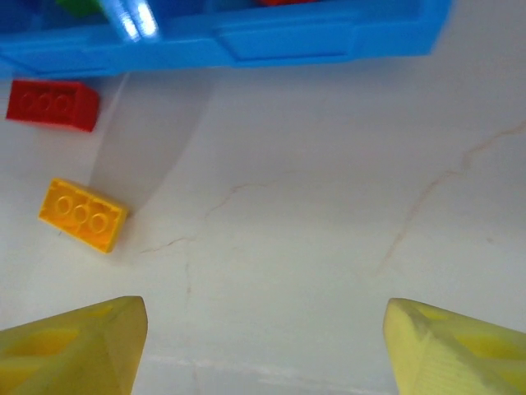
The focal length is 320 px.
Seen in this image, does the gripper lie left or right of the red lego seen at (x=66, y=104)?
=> right
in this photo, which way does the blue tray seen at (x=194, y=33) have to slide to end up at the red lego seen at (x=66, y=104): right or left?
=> left
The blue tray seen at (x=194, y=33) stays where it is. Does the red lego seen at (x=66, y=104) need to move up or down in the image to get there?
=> up
